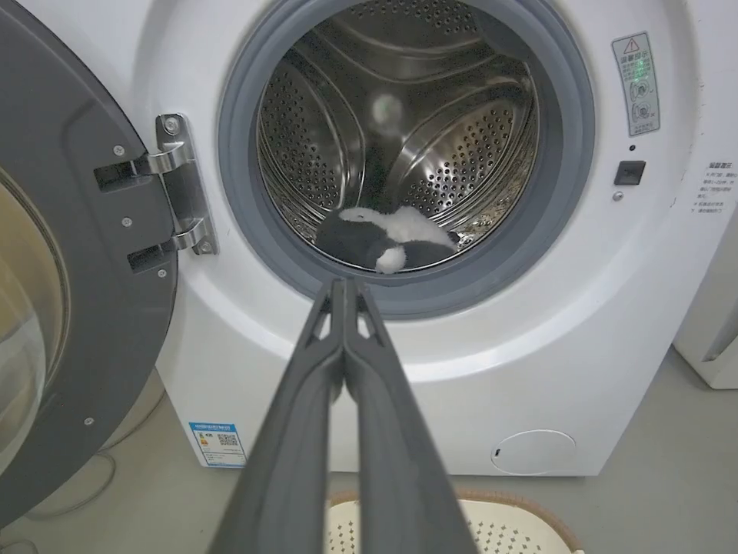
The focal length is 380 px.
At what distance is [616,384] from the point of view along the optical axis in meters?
0.459

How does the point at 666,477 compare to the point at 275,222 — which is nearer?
the point at 275,222

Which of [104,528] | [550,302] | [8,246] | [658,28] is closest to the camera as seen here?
[8,246]

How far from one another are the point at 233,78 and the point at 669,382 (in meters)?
0.913

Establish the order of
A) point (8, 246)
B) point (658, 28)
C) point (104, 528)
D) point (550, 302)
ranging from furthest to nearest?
point (104, 528), point (550, 302), point (658, 28), point (8, 246)

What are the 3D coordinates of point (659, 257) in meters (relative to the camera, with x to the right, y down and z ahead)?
(0.278, -0.019, 0.365)

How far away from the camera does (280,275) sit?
412mm

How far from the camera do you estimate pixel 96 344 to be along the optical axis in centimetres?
31.6

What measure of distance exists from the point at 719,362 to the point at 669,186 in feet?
1.885

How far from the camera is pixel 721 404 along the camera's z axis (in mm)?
699

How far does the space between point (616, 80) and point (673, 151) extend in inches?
3.27

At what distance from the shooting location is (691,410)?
0.694 metres

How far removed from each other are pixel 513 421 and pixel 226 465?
1.435 feet

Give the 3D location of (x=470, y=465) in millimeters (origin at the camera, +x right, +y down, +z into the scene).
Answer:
(146, 276, 560)

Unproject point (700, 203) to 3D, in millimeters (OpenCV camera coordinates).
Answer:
(296, -65, 336)

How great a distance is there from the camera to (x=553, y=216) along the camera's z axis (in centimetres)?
36.7

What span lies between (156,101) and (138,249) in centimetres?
13.2

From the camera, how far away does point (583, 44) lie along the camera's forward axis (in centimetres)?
29.1

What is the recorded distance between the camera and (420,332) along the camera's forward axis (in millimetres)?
451

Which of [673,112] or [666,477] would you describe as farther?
[666,477]

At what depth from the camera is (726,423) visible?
666 mm

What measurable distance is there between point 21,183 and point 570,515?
2.431 feet

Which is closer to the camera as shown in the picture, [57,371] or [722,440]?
[57,371]
